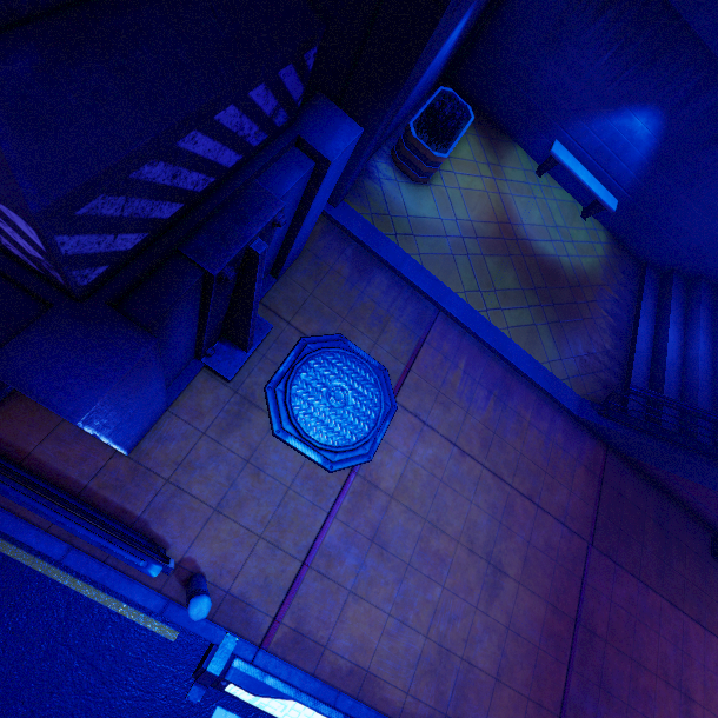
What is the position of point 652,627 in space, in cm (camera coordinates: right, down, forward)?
(575, 526, 739)

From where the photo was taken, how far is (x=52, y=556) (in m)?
4.17

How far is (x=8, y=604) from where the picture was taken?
4.07 meters

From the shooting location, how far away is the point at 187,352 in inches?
183

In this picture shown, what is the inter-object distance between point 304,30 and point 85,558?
5.61m

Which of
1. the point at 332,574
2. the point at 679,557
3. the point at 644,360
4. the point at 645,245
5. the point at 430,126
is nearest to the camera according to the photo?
the point at 332,574

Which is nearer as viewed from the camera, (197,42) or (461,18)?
(197,42)

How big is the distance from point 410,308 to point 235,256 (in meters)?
4.45

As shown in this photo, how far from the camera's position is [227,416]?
5.32 m

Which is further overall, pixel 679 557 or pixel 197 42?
pixel 679 557

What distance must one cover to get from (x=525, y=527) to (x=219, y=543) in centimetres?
525

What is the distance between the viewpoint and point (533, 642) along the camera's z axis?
625 centimetres

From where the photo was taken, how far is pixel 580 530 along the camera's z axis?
24.2 ft

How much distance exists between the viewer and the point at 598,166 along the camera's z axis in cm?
997

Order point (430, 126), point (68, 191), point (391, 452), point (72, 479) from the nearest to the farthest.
1. point (68, 191)
2. point (72, 479)
3. point (391, 452)
4. point (430, 126)

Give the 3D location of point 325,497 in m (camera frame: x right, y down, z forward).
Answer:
(-0.49, 2.02, 5.55)

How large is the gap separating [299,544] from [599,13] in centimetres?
1178

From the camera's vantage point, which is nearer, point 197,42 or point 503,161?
point 197,42

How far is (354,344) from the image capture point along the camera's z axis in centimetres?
648

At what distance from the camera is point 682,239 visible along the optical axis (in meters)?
10.4

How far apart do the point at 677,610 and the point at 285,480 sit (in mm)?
8734

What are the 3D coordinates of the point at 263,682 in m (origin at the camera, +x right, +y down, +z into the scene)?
(-1.15, 3.89, 4.60)

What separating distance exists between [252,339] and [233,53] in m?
3.46
